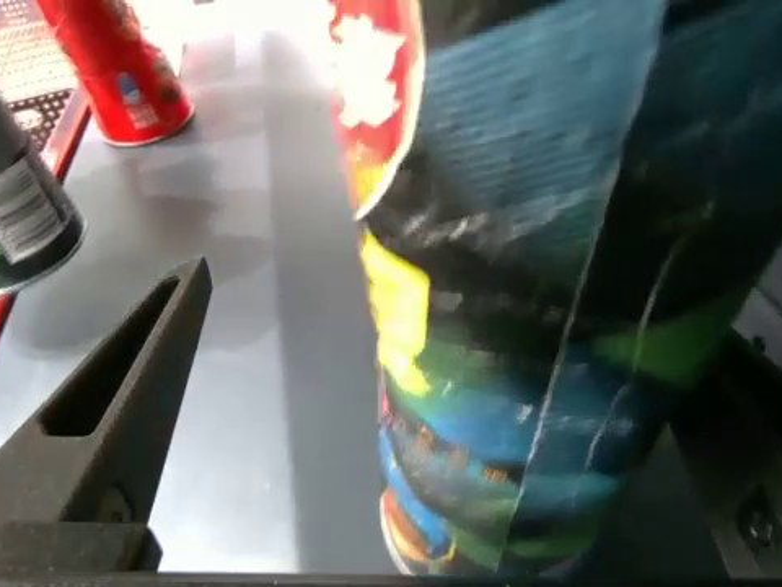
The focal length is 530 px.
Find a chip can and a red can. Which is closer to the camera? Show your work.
Chip can: at (530, 375), depth ≈ 7.3 cm
Red can: at (123, 66), depth ≈ 32.8 cm
Comparison: 7.3 < 32.8
Closer to the camera: chip can
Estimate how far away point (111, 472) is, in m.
0.08
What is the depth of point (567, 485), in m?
0.09
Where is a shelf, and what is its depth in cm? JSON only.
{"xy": [253, 326], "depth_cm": 25.5}
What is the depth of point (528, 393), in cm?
7.6
